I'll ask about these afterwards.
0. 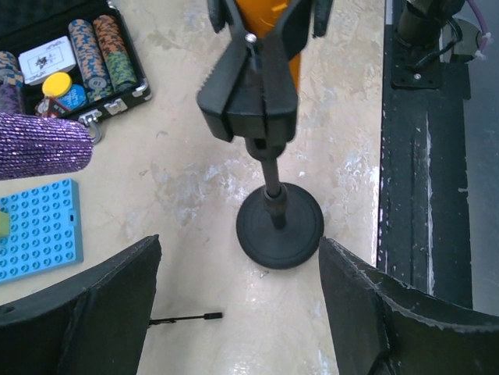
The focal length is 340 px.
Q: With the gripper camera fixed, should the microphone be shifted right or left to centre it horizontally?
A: right
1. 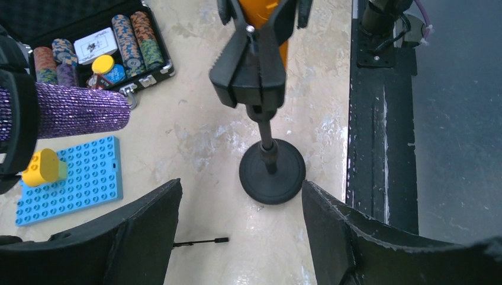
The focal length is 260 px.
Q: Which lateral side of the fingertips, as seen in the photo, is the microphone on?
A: left
